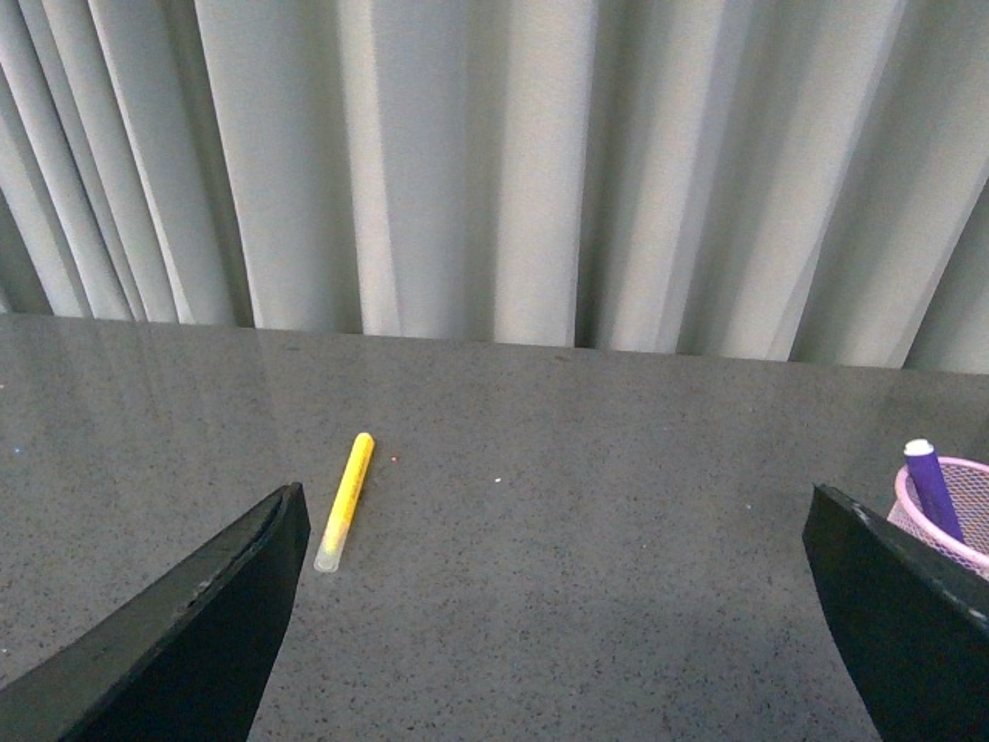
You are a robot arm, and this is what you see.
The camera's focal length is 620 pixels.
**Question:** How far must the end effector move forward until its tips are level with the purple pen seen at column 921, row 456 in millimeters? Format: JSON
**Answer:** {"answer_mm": 201}

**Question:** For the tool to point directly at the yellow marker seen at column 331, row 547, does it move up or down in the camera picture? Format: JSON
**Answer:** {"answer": "down"}

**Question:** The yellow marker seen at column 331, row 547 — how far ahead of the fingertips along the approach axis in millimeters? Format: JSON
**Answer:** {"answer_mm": 218}

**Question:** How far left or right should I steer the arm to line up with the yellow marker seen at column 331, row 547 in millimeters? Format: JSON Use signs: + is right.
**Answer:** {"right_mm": -116}

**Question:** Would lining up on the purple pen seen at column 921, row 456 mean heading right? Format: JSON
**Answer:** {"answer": true}

